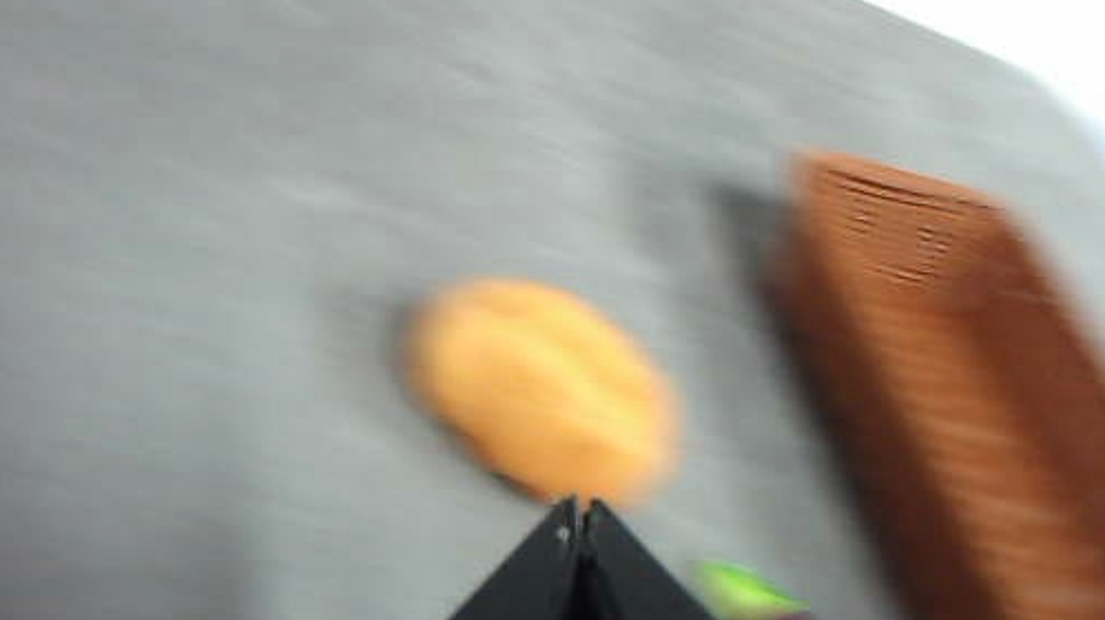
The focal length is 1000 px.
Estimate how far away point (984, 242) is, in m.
0.567
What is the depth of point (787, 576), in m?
0.383
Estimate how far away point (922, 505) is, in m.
0.415
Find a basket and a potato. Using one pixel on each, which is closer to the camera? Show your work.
Basket: pixel (984, 441), depth ≈ 51.4 cm
Potato: pixel (543, 388), depth ≈ 31.7 cm
Depths: 31.7 < 51.4
Answer: potato
